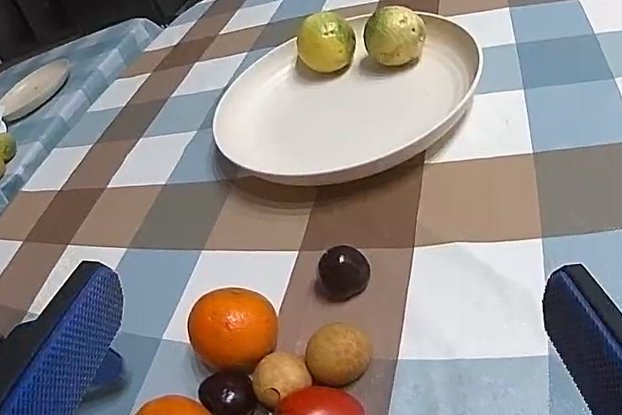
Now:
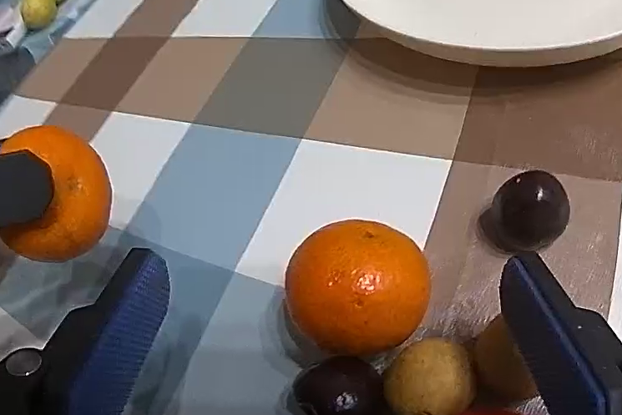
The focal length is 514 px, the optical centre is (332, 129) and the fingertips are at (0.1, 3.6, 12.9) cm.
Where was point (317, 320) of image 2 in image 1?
[205, 345]
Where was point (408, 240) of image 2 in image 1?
[258, 295]
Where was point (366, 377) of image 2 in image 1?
[242, 381]
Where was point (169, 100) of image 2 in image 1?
[109, 233]
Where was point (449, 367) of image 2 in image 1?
[286, 363]
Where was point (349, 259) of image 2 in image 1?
[220, 304]
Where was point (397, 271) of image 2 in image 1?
[251, 310]
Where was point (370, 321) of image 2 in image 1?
[236, 341]
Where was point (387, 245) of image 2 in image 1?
[243, 297]
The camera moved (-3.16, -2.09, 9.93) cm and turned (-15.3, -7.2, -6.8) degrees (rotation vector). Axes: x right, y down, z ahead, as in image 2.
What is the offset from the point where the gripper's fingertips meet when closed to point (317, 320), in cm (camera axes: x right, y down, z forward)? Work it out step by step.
In image 1: (205, 345)
Lens distortion: too large to triangulate
Depth by eye ≈ 13.2 cm
Right of the camera ≈ -0.4 cm
Down from the camera ≈ 5.2 cm
Offset = (right, down, depth) − fingertips = (-0.4, 5.2, 13.2) − (0.1, 3.6, 12.9) = (-0.5, 1.6, 0.3) cm
Would closing now pinch that exact spot? maybe
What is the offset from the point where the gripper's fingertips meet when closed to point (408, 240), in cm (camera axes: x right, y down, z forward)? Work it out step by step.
In image 1: (258, 295)
Lens distortion: too large to triangulate
Depth by eye ≈ 14.4 cm
Right of the camera = (x − centre x) × depth / focal length = (408 − 332) × 14.4 / 514 = 2.1 cm
Down from the camera = (y − centre y) × depth / focal length = (240 − 129) × 14.4 / 514 = 3.1 cm
Offset = (right, down, depth) − fingertips = (2.1, 3.1, 14.4) − (0.1, 3.6, 12.9) = (2.0, -0.5, 1.5) cm
Would closing now pinch that exact spot? no
